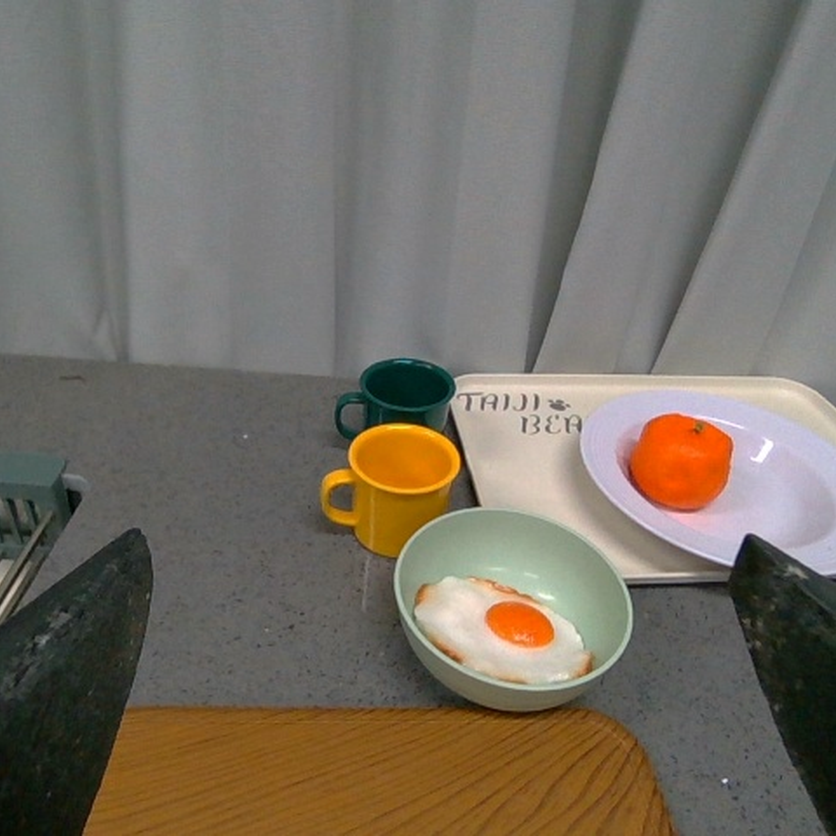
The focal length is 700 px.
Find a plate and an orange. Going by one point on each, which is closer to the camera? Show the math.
Plate: at (796, 492), depth ≈ 57.9 cm
Orange: at (680, 460), depth ≈ 51.8 cm
Compare the depths: 51.8 < 57.9
Closer: orange
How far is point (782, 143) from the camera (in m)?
0.555
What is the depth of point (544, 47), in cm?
52.3
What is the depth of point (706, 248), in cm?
61.2
